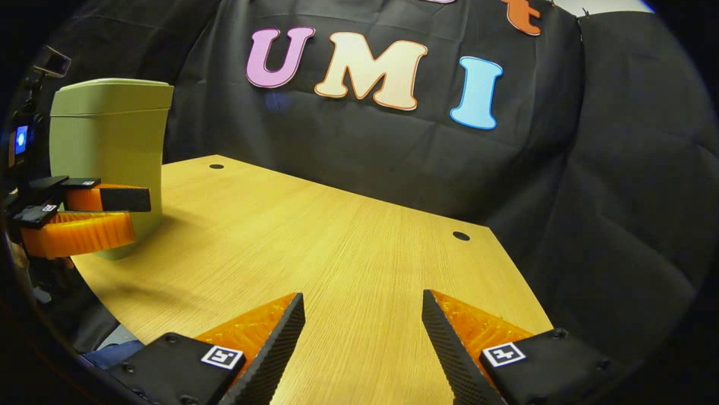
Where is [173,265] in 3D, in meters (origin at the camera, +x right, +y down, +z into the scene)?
(-0.281, 0.107, 0.288)

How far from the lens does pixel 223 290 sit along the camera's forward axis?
11.10 inches

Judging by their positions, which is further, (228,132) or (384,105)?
(228,132)

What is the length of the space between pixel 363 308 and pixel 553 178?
2.857 feet

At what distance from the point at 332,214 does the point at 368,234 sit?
0.12 m

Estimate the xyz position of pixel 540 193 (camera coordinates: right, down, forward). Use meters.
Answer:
(0.677, -0.042, 0.754)

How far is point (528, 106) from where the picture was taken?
2.217 ft

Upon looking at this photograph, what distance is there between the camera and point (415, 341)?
0.889 ft

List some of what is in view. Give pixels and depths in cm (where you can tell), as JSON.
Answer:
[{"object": "desk", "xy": [334, 274], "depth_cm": 39.0}, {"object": "garbage bin", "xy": [106, 160]}]

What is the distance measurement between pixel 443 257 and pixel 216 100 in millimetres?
1129

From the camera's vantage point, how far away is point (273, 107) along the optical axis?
866 mm

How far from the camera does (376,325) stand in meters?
0.29

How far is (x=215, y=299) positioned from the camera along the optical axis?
0.26m

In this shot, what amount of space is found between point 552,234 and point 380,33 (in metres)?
1.07

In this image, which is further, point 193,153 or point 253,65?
point 193,153

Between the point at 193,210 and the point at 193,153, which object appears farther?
the point at 193,153

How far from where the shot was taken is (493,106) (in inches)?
27.90

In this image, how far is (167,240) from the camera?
0.34 metres
